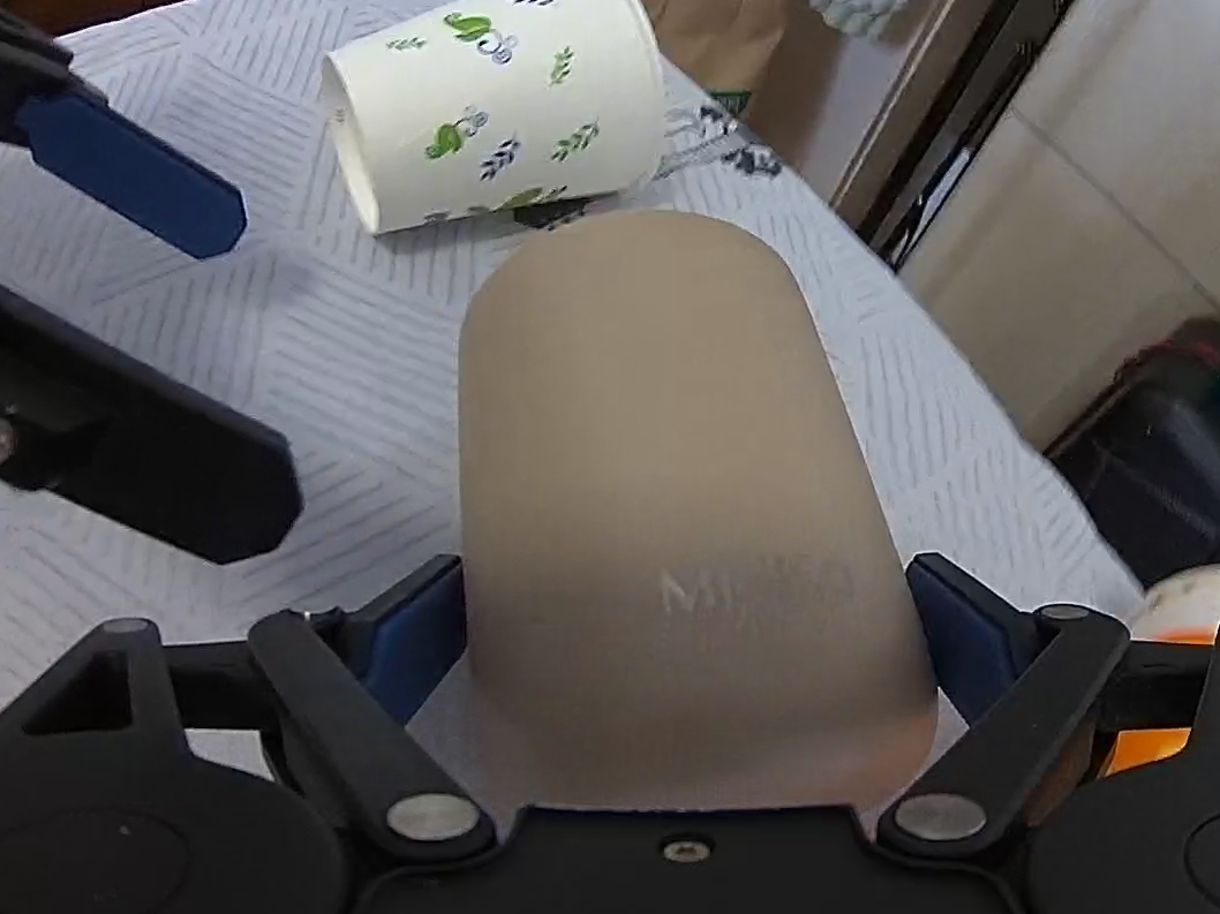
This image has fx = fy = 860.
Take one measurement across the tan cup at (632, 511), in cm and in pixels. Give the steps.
Real size ≈ 6.4 cm
Edge pixels: (460, 514), (881, 507)
Apparent size = √((881 - 460)² + (514 - 507)²) = 421 px
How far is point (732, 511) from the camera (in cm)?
11.3
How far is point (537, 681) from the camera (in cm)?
10.5
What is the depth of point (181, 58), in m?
0.248
